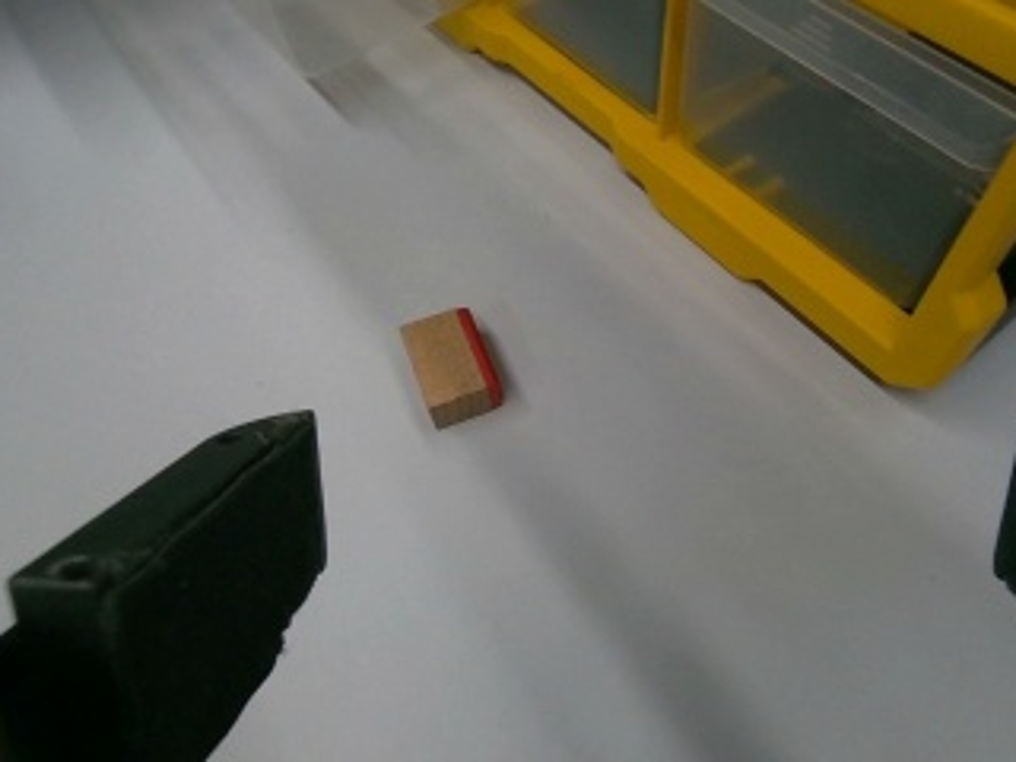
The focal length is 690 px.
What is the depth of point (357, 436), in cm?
22.8
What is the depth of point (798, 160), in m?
0.223
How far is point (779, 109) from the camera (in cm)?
21.9
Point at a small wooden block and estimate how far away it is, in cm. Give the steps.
Pixel: (442, 341)
Edge pixels: (434, 314), (471, 416)
Span in pixels = √((471 - 434)² + (416 - 314)²) = 109 px
Real span ≈ 3.7 cm
Distance = focal length · real span / span in pixels = 690 · 3.7 / 109 = 23.4 cm
